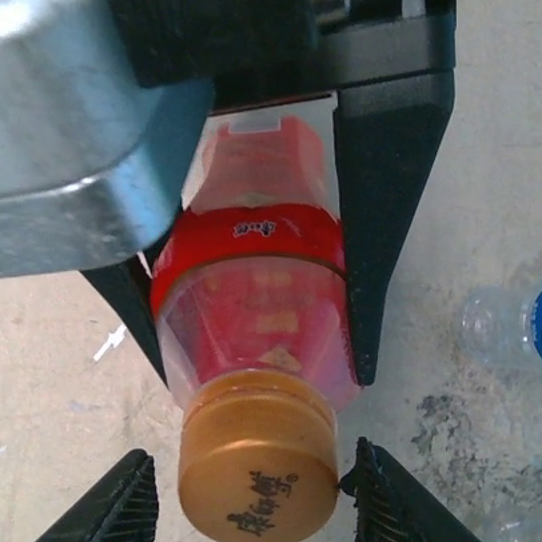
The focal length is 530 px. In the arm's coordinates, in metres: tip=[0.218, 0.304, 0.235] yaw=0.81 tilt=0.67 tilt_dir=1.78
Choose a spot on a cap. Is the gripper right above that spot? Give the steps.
Cap: pixel (258, 489)
Where the gripper would land: (252, 470)
Error right in the image ≈ 0.000 m
Error up in the image ≈ -0.003 m
Image right, in the arm's axes = (cos(yaw), sin(yaw)) = (cos(0.81), sin(0.81)) = (0.689, 0.724)
Image up, in the arm's axes = (-sin(yaw), cos(yaw)) = (-0.724, 0.689)
Move = error right * image right + error up * image up = 0.000 * (0.689, 0.724) + (-0.003) * (-0.724, 0.689) = (0.002, -0.002) m
New position = tip + move = (0.218, 0.304) + (0.002, -0.002) = (0.220, 0.302) m
Length of the move = sqrt(0.002^2 + (-0.002)^2) = 0.003 m
Lined up (within 0.02 m)? 0.003 < 0.02, so yes
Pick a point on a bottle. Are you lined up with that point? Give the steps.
Bottle: pixel (251, 275)
Where the gripper would land: (252, 470)
Error right in the image ≈ 0.010 m
Error up in the image ≈ 0.037 m
Image right, in the arm's axes = (cos(yaw), sin(yaw)) = (cos(0.81), sin(0.81)) = (0.689, 0.724)
Image up, in the arm's axes = (-sin(yaw), cos(yaw)) = (-0.724, 0.689)
Move = error right * image right + error up * image up = 0.010 * (0.689, 0.724) + 0.037 * (-0.724, 0.689) = (-0.020, 0.033) m
New position = tip + move = (0.218, 0.304) + (-0.020, 0.033) = (0.198, 0.337) m
Length of the move = sqrt((-0.020)^2 + 0.033^2) = 0.039 m
Lined up (within 0.02 m)? 0.039 >= 0.02, so no
